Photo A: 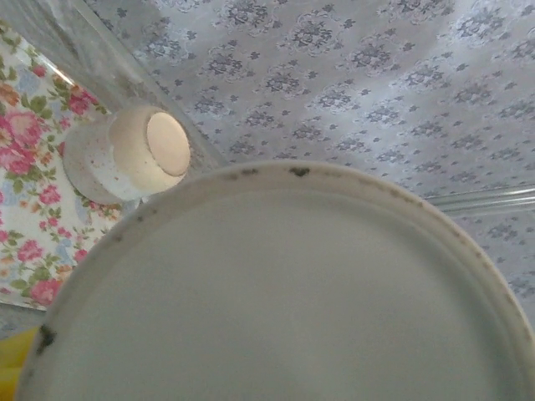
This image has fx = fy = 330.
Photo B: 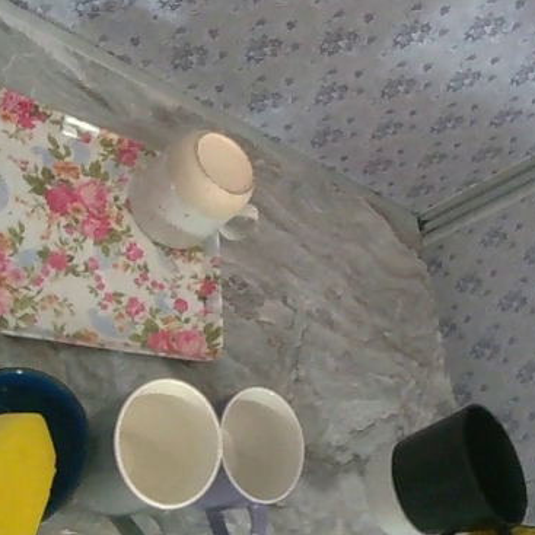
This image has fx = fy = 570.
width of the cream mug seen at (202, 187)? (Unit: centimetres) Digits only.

12.2

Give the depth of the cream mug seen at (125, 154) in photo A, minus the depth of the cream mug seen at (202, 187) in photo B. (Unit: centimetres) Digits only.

-21.1

